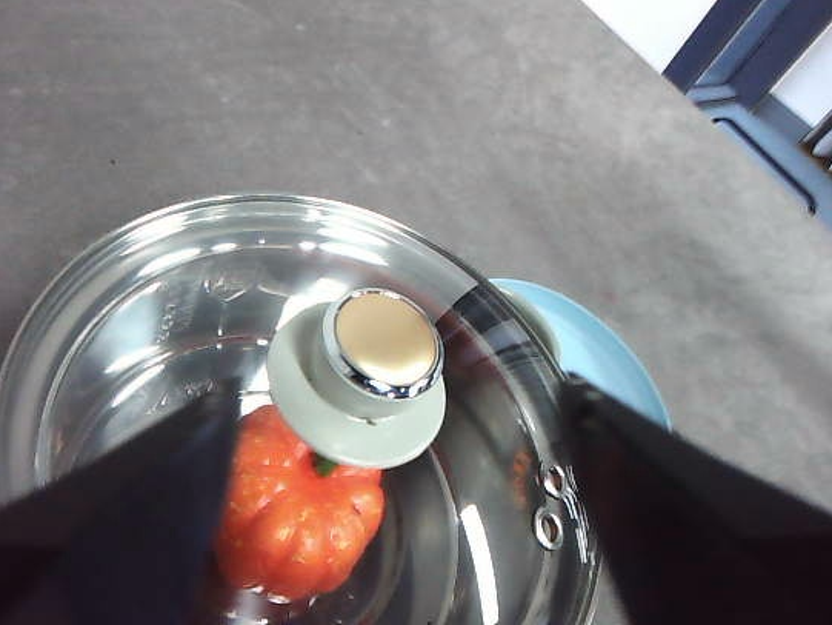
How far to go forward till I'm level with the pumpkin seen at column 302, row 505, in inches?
I'd say 4.6 in.
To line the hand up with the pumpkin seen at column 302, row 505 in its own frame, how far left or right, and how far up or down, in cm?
It's 4.1 cm to the left and 12.4 cm down.
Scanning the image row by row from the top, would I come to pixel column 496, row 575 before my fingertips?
No.
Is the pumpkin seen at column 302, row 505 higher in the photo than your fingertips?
No.
